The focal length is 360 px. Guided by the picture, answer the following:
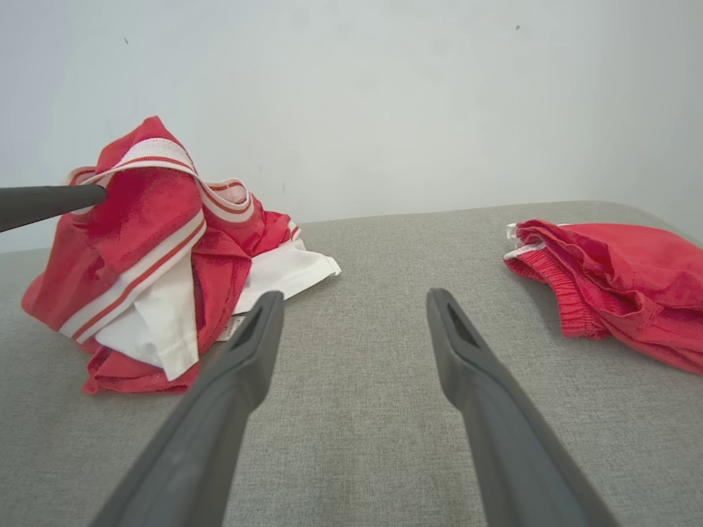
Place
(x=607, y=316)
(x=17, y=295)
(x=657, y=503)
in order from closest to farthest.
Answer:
(x=657, y=503) < (x=607, y=316) < (x=17, y=295)

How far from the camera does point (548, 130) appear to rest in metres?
0.58

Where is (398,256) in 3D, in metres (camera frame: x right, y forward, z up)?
(0.047, 0.357, 0.007)

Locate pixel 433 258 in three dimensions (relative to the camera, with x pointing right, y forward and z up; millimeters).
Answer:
(80, 344, 5)

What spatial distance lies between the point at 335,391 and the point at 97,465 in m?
0.14

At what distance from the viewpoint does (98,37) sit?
552 mm

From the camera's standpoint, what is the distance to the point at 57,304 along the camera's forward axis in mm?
248

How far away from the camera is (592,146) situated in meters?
0.59

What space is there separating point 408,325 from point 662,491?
0.17m

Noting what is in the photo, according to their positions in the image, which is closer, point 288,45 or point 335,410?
point 335,410

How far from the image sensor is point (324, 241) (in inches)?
16.10

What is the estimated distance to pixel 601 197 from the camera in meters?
0.62

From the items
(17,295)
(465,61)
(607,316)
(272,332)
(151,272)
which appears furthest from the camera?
(465,61)

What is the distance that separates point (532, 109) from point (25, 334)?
69.5 cm

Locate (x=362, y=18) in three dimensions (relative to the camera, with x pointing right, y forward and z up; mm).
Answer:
(17, 528, 347)

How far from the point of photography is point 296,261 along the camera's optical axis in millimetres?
304

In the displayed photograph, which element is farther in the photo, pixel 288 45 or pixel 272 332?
pixel 288 45

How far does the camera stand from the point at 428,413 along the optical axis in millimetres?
200

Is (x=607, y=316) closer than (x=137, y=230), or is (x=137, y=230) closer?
(x=607, y=316)

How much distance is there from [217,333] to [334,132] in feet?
1.44

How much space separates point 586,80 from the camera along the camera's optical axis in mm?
545

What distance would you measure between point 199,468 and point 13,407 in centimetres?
27.8

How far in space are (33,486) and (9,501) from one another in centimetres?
1.3
